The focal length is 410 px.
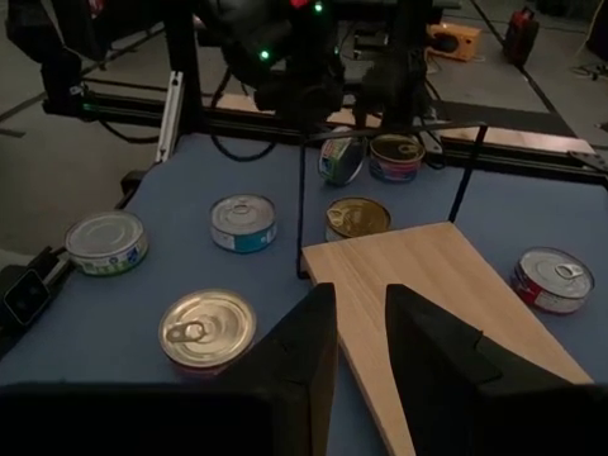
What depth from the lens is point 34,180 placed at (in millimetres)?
1994

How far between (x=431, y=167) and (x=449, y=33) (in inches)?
150.45

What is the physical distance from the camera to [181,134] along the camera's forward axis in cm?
71.8

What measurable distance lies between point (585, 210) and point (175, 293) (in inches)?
23.79

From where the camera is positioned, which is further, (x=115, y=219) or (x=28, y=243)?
(x=28, y=243)

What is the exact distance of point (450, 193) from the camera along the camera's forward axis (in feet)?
2.069

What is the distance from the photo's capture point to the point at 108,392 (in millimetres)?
36

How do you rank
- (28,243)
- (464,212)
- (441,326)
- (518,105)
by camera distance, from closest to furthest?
1. (441,326)
2. (464,212)
3. (28,243)
4. (518,105)

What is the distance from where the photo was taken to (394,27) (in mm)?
612

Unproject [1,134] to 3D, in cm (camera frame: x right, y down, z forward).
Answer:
(-162.2, -50.0, 228.8)

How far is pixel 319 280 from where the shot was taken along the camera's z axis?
1.370 feet

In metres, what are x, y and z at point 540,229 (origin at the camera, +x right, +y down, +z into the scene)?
(0.339, 0.003, 0.573)

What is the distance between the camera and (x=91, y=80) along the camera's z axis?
293.3cm

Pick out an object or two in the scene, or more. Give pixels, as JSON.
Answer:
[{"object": "light wooden shelf", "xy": [449, 298]}]

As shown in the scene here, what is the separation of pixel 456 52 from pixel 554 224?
12.848 ft

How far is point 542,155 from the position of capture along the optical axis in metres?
0.725

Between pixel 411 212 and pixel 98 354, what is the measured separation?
42.3 centimetres

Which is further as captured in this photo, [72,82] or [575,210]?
[72,82]
